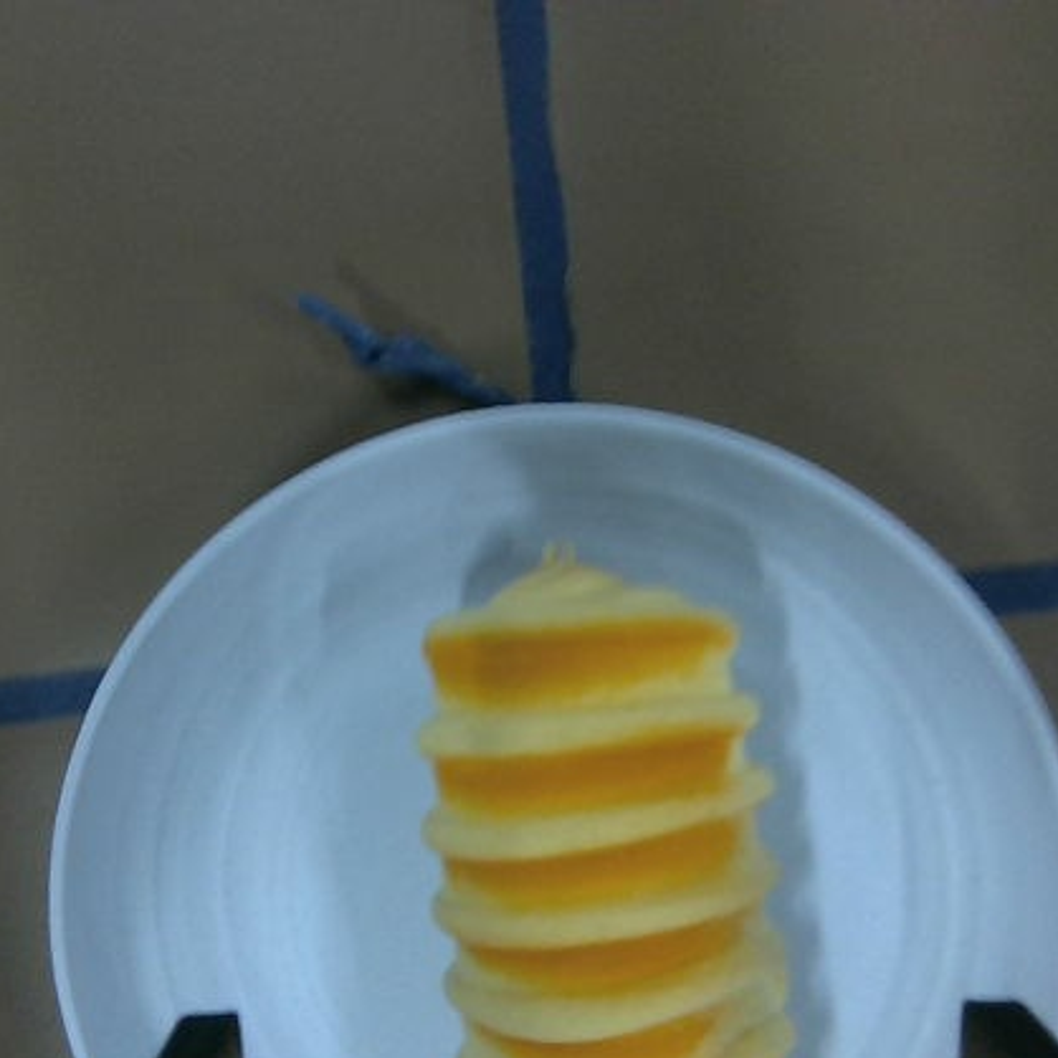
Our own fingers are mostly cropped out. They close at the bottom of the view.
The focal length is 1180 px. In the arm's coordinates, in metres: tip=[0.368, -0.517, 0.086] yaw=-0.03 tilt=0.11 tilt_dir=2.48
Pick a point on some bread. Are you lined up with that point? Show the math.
Bread: at (593, 861)
Going straight down, the gripper lands at: (597, 935)
Offset right in the picture: about 0.000 m
Offset up in the picture: about 0.012 m
Picture right, in the arm's axes = (cos(yaw), sin(yaw)) = (cos(-0.03), sin(-0.03)) = (1.000, -0.030)
Picture up, in the arm's axes = (-sin(yaw), cos(yaw)) = (0.030, 1.000)
Move = offset right * picture right + offset up * picture up = 0.000 * (1.000, -0.030) + 0.012 * (0.030, 1.000) = (0.000, 0.012) m
Target = tip + move = (0.368, -0.517) + (0.000, 0.012) = (0.368, -0.505) m
Length of the move = sqrt(0.000^2 + 0.012^2) = 0.012 m
Lined up (within 0.02 m)? 0.012 < 0.02, so yes
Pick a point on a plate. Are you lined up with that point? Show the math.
Plate: at (246, 811)
Going straight down, the gripper lands at: (597, 935)
Offset right in the picture: about -0.075 m
Offset up in the picture: about 0.012 m
Picture right, in the arm's axes = (cos(yaw), sin(yaw)) = (cos(-0.03), sin(-0.03)) = (1.000, -0.030)
Picture up, in the arm's axes = (-sin(yaw), cos(yaw)) = (0.030, 1.000)
Move = offset right * picture right + offset up * picture up = -0.075 * (1.000, -0.030) + 0.012 * (0.030, 1.000) = (-0.075, 0.014) m
Target = tip + move = (0.368, -0.517) + (-0.075, 0.014) = (0.293, -0.503) m
Length of the move = sqrt((-0.075)^2 + 0.014^2) = 0.076 m
Lined up (within 0.02 m)? 0.076 >= 0.02, so no
